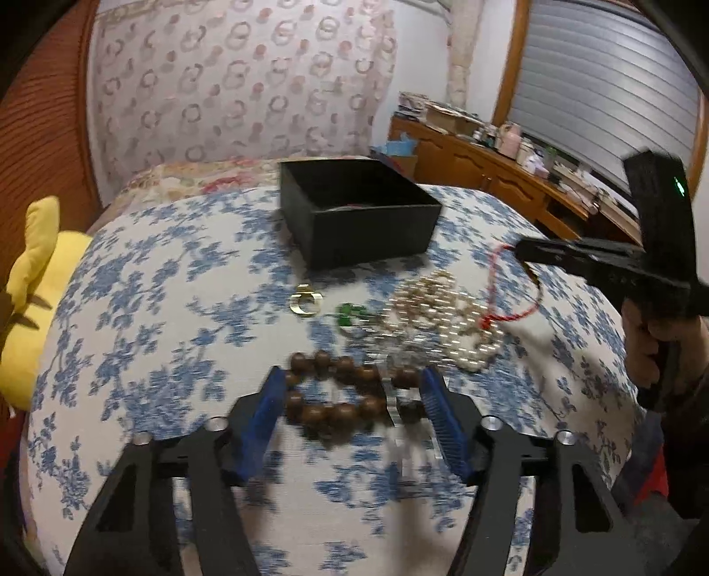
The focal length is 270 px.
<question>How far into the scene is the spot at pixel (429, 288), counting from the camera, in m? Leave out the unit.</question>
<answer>0.214</answer>
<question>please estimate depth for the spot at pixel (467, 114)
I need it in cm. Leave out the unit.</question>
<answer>143.5</answer>
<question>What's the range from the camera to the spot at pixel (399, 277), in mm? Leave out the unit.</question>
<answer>238</answer>
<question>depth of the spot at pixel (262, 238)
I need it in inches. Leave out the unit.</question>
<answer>9.9</answer>
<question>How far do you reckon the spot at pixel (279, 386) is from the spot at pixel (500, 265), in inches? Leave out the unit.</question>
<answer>11.1</answer>
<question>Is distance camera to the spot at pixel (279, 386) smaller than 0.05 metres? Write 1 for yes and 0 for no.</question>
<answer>0</answer>
